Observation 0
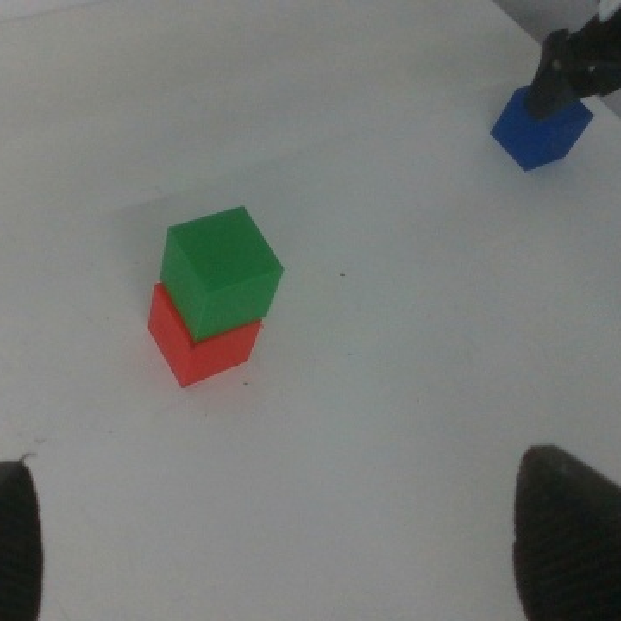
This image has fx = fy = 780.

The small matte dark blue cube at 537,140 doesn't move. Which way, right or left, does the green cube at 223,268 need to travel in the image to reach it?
Right
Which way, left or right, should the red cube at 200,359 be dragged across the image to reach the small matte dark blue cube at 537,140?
Right
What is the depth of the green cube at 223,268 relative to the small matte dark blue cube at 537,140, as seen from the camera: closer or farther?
Closer
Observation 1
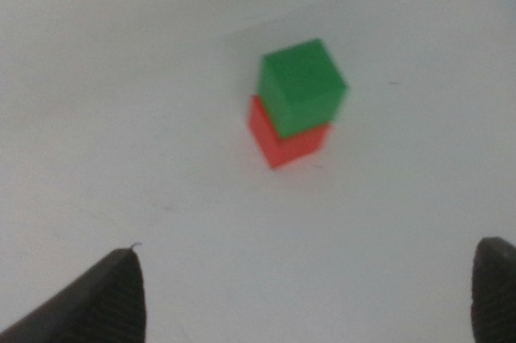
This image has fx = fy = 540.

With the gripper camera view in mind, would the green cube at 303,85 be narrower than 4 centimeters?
No
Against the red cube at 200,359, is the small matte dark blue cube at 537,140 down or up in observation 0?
Up
